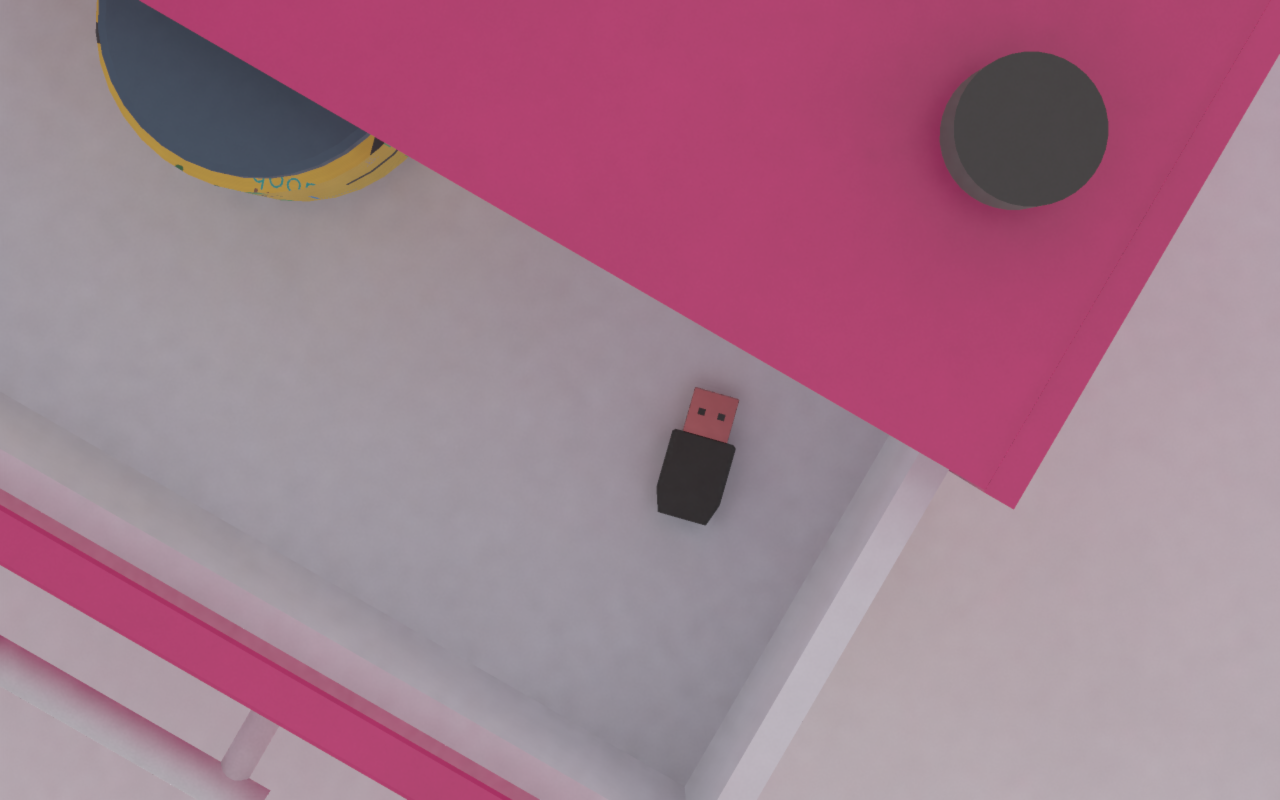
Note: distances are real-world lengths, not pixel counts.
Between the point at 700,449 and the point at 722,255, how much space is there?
0.139 metres

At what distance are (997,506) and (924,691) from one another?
7.5 centimetres

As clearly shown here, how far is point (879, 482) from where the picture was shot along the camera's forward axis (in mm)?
920

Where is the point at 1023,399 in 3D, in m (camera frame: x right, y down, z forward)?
(0.086, 0.000, 0.830)

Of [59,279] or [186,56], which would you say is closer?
[186,56]

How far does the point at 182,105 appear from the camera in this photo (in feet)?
2.784

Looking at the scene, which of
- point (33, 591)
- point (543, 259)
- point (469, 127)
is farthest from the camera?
point (33, 591)

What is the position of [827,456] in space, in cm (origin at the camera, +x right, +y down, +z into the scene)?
(4.9, 1.5, 96.9)

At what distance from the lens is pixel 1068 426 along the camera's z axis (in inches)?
55.20

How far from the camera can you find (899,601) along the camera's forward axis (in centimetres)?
140.4

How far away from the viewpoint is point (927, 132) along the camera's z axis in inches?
32.62

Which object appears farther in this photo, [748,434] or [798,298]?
[748,434]

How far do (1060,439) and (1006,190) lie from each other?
61.9 cm

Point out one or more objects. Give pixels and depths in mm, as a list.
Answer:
- cylinder (1024, 131): 791 mm

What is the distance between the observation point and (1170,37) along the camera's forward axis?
2.716ft

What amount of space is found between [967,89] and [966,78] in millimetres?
38

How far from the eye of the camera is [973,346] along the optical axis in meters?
0.830

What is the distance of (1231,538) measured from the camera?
4.604 feet
